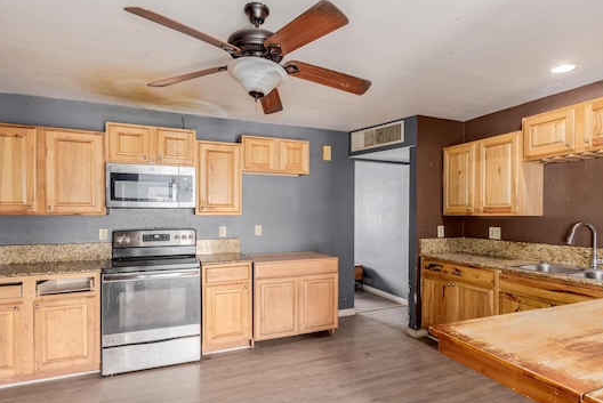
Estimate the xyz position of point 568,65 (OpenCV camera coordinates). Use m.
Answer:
(1.90, -0.97, 2.57)

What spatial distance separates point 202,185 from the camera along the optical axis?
12.2 feet

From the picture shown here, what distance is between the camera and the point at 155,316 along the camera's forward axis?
10.6 ft

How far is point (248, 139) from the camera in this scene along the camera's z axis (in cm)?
397

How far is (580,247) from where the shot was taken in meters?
3.01

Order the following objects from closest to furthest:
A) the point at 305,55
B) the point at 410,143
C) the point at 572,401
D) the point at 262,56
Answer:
1. the point at 572,401
2. the point at 262,56
3. the point at 305,55
4. the point at 410,143

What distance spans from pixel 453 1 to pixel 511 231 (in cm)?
263

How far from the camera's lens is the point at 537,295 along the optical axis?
8.88 ft

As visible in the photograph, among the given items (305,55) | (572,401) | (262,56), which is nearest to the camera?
(572,401)

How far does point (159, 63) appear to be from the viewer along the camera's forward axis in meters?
2.69

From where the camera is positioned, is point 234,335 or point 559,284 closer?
point 559,284

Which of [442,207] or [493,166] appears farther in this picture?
[442,207]

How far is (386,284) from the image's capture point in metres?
5.75

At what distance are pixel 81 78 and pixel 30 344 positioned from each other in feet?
6.91

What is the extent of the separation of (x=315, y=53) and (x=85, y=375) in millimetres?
3133

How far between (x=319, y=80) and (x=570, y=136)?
2037 mm

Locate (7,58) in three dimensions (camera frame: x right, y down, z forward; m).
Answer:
(-2.03, -0.99, 2.69)

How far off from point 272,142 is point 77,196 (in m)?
1.90

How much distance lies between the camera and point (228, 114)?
407 cm

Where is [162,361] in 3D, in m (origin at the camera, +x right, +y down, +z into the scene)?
(-1.20, 1.39, 3.23)

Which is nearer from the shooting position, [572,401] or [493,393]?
[572,401]

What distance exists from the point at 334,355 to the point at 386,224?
2.85 meters

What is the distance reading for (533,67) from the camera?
263 centimetres
